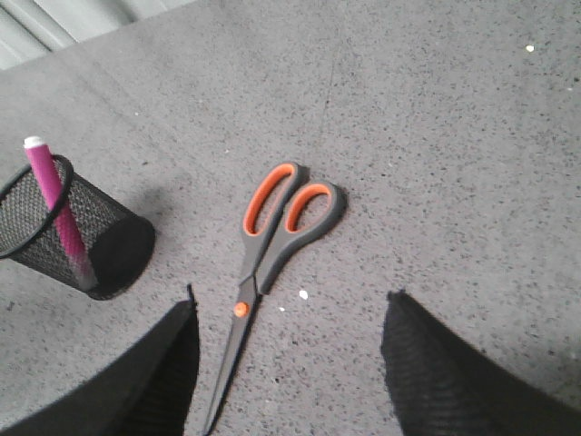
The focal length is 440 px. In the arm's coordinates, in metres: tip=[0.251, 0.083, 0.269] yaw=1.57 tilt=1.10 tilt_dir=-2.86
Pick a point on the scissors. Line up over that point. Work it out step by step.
Scissors: pixel (270, 242)
Spot straight below the gripper: (445, 432)
Error right in the picture ≈ -0.090 m
Error up in the picture ≈ 0.133 m
Picture right, in the arm's axes = (cos(yaw), sin(yaw)) = (cos(1.57), sin(1.57)) = (0.001, 1.000)
Picture up, in the arm's axes = (-sin(yaw), cos(yaw)) = (-1.000, 0.001)
Move = error right × picture right + error up × picture up = -0.090 × (0.001, 1.000) + 0.133 × (-1.000, 0.001) = (-0.133, -0.090) m
Target = tip + move = (0.251, 0.083) + (-0.133, -0.090) = (0.118, -0.007) m
Distance to move = √((-0.133)² + (-0.090)²) = 0.161 m
Lined up already (within 0.02 m)? 0.161 ≥ 0.02, so no
